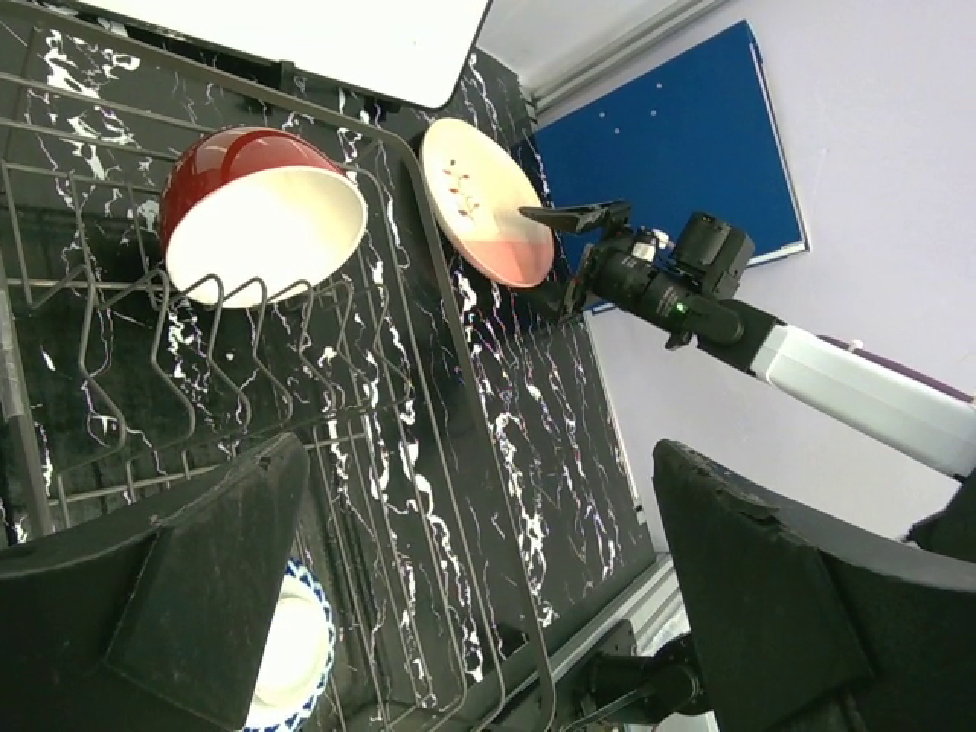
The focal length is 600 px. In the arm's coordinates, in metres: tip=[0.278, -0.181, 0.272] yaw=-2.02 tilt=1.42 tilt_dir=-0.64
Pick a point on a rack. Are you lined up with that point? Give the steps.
Rack: at (414, 397)
Spot straight below the gripper: (82, 551)
Gap right in the image: about 0.218 m
Gap up in the image: about 0.163 m
Image right, in the arm's axes = (cos(yaw), sin(yaw)) = (cos(-2.02), sin(-2.02)) = (-0.434, -0.901)
Image up, in the arm's axes = (-sin(yaw), cos(yaw)) = (0.901, -0.434)
Move = gap right * image right + gap up * image up = 0.218 * (-0.434, -0.901) + 0.163 * (0.901, -0.434) = (0.052, -0.267) m
Target = tip + move = (0.278, -0.181) + (0.052, -0.267) = (0.330, -0.448) m
Length of the move = sqrt(0.052^2 + (-0.267)^2) = 0.272 m
Lined up (within 0.02 m)? 0.272 >= 0.02, so no
